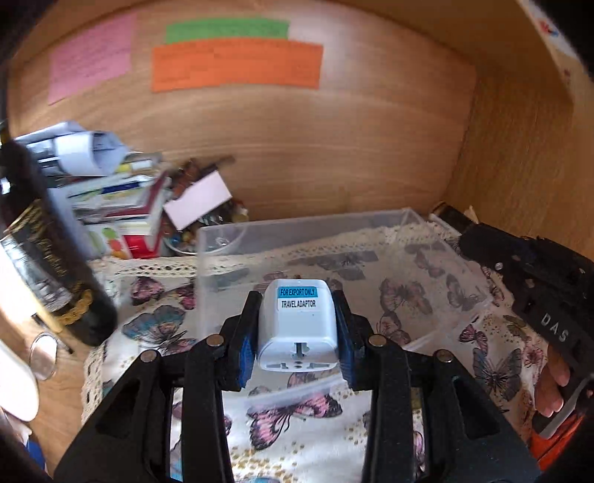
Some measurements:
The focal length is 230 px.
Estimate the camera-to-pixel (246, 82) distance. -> Estimated at 21.9cm.
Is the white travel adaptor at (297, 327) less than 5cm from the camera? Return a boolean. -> false
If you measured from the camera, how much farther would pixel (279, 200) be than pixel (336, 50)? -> Estimated 12.6cm.
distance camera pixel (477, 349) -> It's about 19.0cm away.
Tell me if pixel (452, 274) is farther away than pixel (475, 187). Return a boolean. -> false
